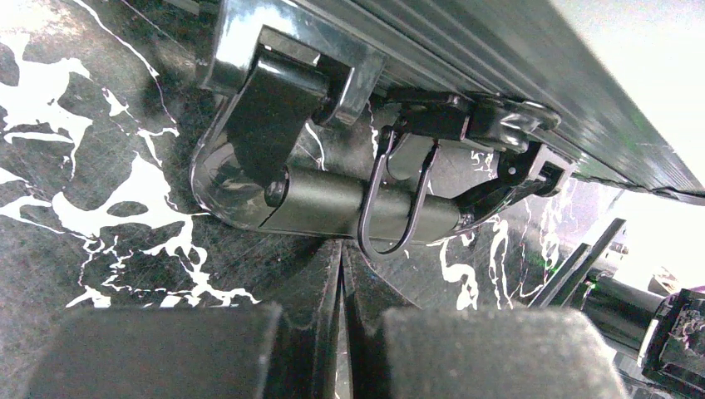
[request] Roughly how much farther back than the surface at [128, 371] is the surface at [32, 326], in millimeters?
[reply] 66
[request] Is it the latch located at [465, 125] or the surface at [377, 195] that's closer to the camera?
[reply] latch located at [465, 125]
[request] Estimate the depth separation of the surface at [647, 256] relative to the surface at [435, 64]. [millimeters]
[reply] 433
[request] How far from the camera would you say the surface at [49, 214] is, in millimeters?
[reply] 92
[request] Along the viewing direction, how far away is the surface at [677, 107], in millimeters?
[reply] 74
